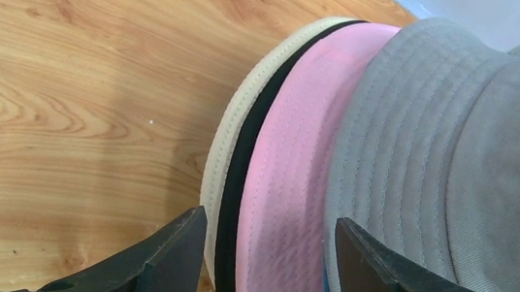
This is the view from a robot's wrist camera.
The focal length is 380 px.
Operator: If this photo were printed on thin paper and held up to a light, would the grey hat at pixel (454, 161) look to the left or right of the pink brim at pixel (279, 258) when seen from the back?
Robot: left
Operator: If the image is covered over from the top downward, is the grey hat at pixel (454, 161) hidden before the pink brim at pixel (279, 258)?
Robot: yes
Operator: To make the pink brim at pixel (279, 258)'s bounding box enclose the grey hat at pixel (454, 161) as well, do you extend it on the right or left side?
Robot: right
